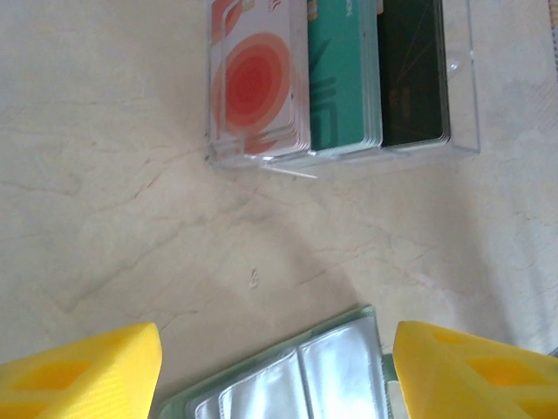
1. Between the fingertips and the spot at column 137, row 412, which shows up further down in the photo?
the spot at column 137, row 412
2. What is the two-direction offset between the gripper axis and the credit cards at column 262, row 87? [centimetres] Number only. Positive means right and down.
[-0.6, -5.3]
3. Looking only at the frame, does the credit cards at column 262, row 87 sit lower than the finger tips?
no
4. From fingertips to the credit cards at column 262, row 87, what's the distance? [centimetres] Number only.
12.3
